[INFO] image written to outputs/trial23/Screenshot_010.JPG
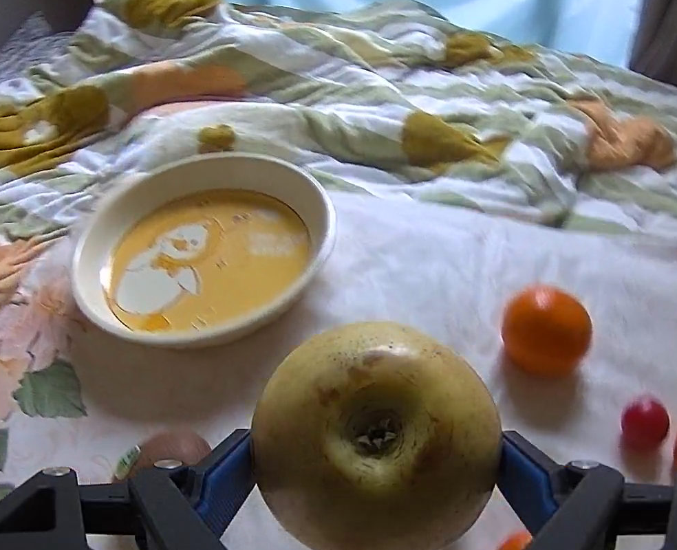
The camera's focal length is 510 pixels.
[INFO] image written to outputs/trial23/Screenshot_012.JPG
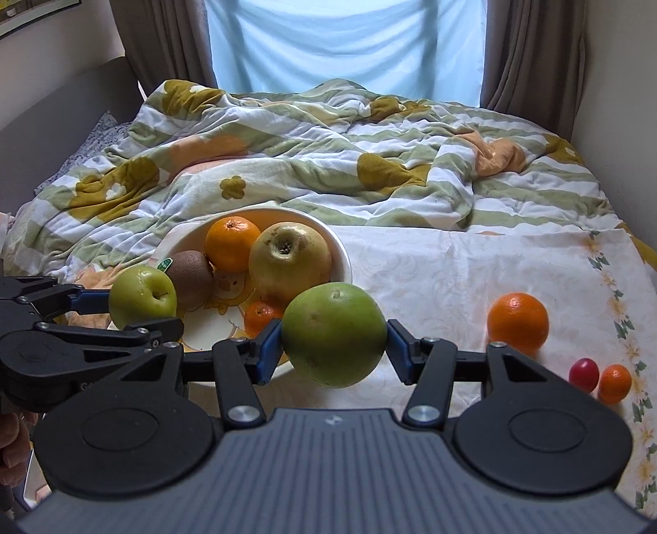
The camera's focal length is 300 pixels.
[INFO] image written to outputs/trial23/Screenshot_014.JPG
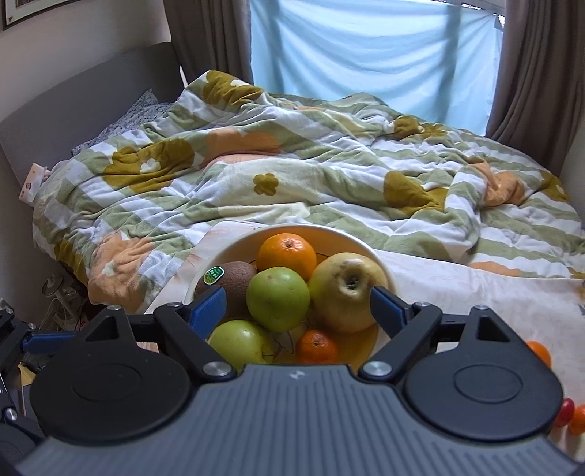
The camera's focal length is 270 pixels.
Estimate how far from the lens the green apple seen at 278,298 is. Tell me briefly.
19.9 centimetres, roughly.
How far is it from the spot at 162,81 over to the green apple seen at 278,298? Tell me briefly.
About 144.9 centimetres.
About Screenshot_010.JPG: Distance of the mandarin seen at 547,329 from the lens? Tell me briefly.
Close to 27.8 centimetres.
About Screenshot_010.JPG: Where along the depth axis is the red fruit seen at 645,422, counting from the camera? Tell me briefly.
Maybe 24.7 centimetres.
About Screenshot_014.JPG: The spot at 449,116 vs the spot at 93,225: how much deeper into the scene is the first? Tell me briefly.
The spot at 449,116 sits 53.8 centimetres further back.
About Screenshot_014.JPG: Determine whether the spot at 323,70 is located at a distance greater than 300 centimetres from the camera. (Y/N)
N
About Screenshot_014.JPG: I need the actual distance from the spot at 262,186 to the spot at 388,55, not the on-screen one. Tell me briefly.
approx 99.8 centimetres
